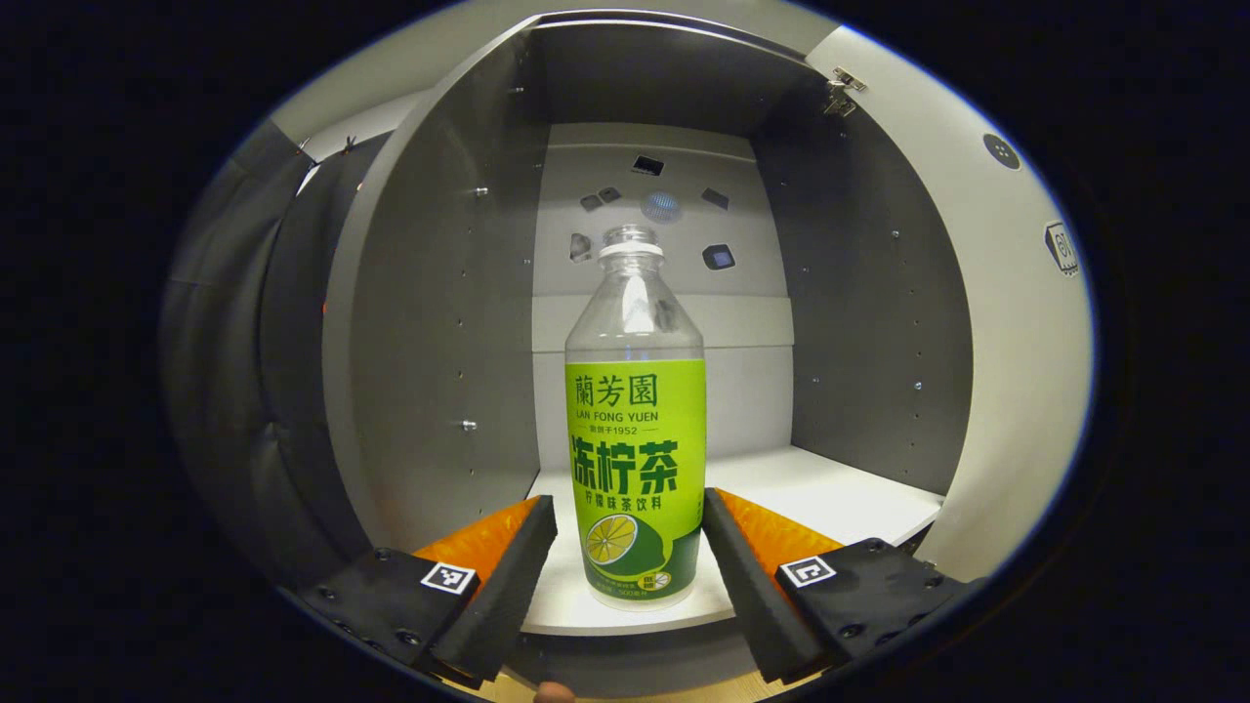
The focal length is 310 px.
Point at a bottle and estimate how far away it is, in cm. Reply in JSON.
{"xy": [636, 387], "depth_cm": 10.7}
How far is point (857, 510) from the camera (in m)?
0.171
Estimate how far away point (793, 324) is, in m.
0.392
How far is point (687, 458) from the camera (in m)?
0.111
